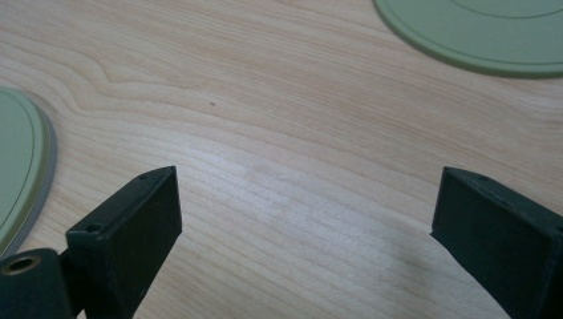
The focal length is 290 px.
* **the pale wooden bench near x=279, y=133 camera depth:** 154 millimeters.
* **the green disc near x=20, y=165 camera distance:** 153 millimeters.
